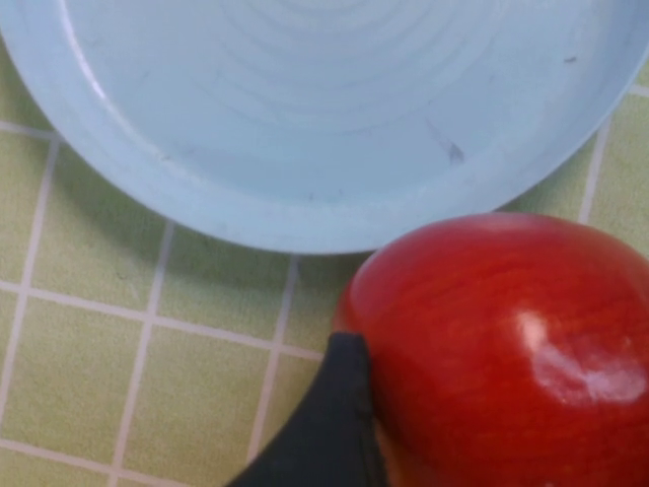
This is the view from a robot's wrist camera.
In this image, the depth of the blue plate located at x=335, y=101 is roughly 18 centimetres.
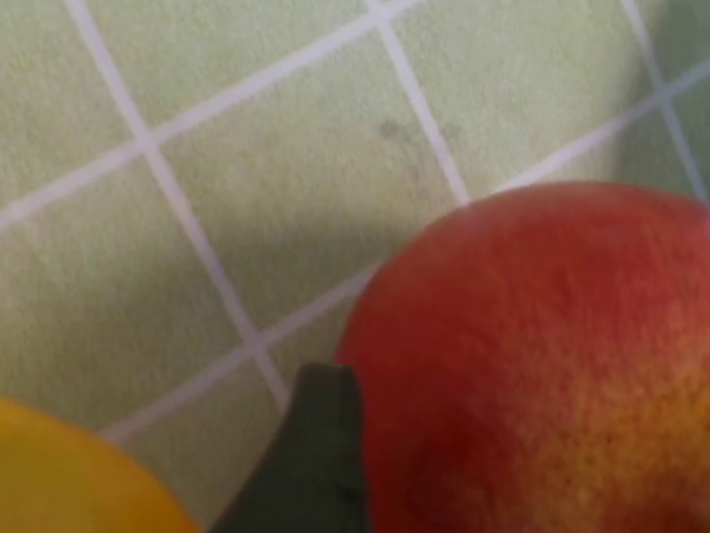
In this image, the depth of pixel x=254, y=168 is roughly 17 centimetres.
